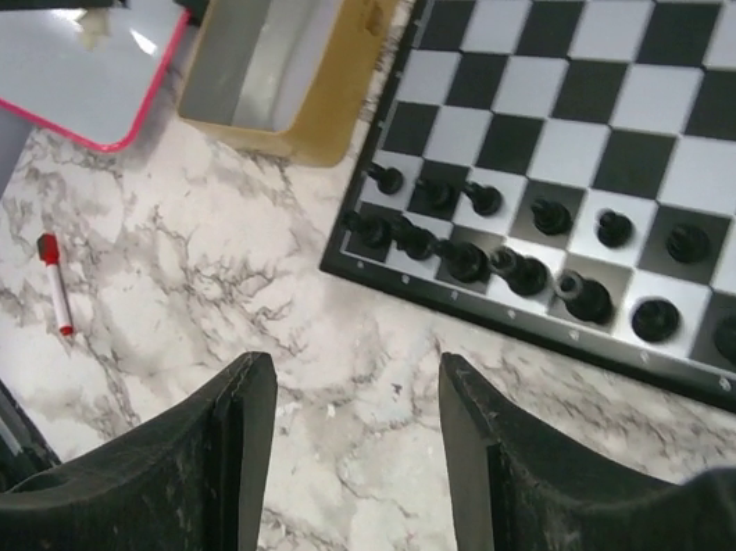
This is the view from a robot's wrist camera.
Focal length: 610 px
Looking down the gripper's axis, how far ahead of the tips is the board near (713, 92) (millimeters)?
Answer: About 155 mm.
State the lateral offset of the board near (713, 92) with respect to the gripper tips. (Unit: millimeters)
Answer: 155 mm right, more or less.
